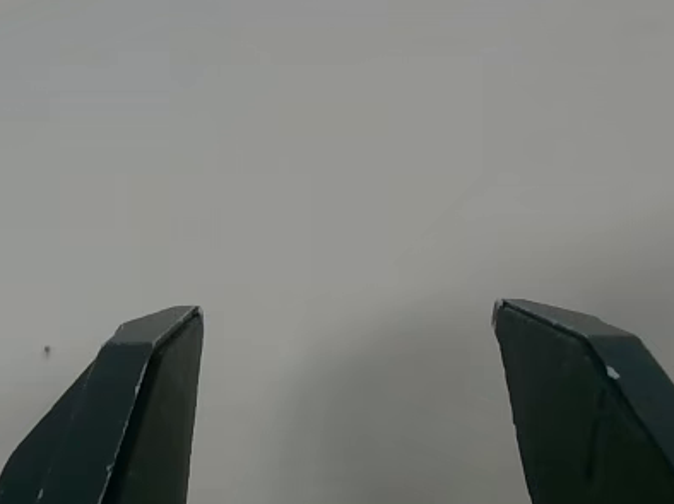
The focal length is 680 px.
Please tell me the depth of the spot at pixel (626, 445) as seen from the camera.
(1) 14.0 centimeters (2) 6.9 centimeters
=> 2
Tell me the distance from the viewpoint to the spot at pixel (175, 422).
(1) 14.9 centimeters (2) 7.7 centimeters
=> 2
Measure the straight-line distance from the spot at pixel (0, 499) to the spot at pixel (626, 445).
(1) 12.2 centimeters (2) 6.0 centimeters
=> 2
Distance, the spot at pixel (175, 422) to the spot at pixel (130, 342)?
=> 1.1 centimeters.
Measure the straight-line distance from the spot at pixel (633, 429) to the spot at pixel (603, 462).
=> 0.6 centimeters.
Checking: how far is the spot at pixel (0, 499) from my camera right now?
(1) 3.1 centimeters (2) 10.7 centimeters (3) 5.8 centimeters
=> 3
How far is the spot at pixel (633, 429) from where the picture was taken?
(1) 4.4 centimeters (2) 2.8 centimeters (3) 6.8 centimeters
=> 3
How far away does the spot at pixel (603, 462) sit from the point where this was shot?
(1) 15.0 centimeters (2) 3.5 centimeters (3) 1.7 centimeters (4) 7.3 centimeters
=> 4
